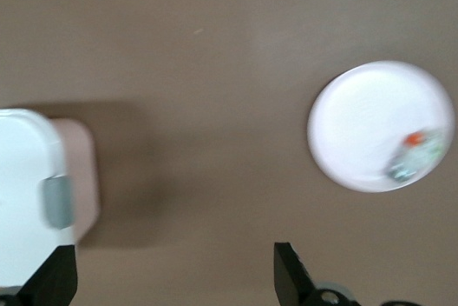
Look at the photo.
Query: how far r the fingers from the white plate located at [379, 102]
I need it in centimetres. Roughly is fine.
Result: It's 43 centimetres.
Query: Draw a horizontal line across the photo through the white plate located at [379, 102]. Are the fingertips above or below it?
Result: In the photo, the fingertips are below the white plate located at [379, 102].
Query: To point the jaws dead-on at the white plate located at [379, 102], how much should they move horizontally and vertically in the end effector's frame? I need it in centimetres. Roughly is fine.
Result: The gripper should go 28 centimetres to the right and 6 centimetres up.
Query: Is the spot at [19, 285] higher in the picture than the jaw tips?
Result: No.
